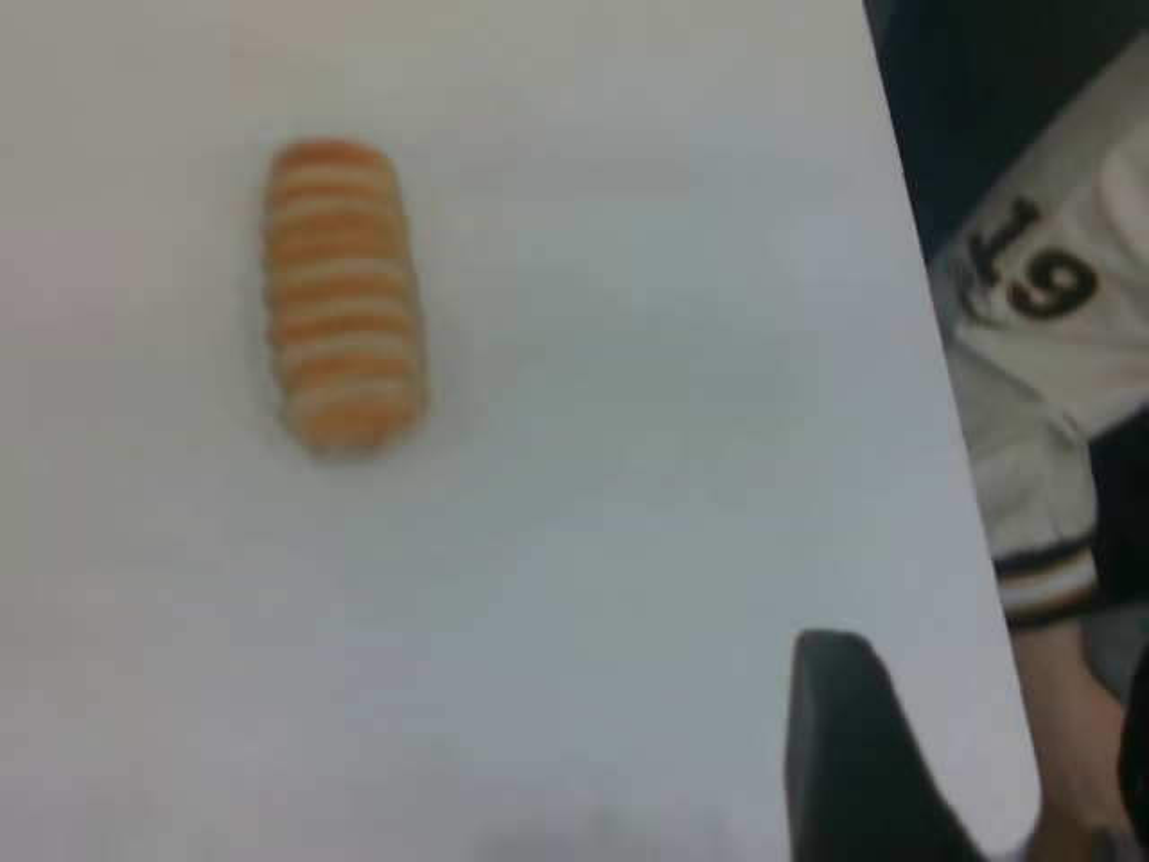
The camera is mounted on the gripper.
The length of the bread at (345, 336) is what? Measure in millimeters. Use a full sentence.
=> The actual length of the bread at (345, 336) is close to 139 millimetres.
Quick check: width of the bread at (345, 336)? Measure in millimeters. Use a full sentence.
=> The estimated width of the bread at (345, 336) is 61 millimetres.
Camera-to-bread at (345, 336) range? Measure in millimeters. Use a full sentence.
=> The distance from the camera to the bread at (345, 336) is 444 millimetres.
